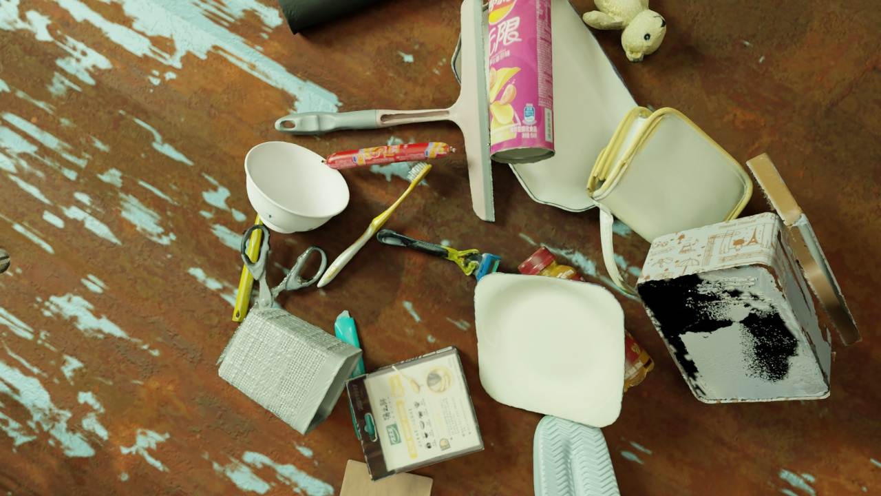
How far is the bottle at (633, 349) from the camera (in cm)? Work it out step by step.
Edges: (533, 253), (642, 380)
True size across the line of sight ≈ 18.5 cm
Size in the image = √((642 - 533)² + (380 - 253)²) = 167 px
Focal length ≈ 630 px
Distance = focal length × true size / size in the image = 630 × 18.5 / 167 = 69.8 cm
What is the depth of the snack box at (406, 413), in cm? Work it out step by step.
Edges: (356, 430), (470, 396)
True size across the line of sight ≈ 13.1 cm
Size in the image = √((470 - 356)² + (430 - 396)²) = 119 px
Distance = focal length × true size / size in the image = 630 × 13.1 / 119 = 69.4 cm
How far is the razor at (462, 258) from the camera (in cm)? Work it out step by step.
Edges: (376, 237), (497, 270)
True size across the line of sight ≈ 14.3 cm
Size in the image = √((497 - 376)² + (270 - 237)²) = 125 px
Distance = focal length × true size / size in the image = 630 × 14.3 / 125 = 72.1 cm
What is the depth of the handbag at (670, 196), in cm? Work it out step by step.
Edges: (606, 269), (742, 166)
True size across the line of sight ≈ 18.3 cm
Size in the image = √((742 - 606)² + (269 - 166)²) = 171 px
Distance = focal length × true size / size in the image = 630 × 18.3 / 171 = 67.4 cm
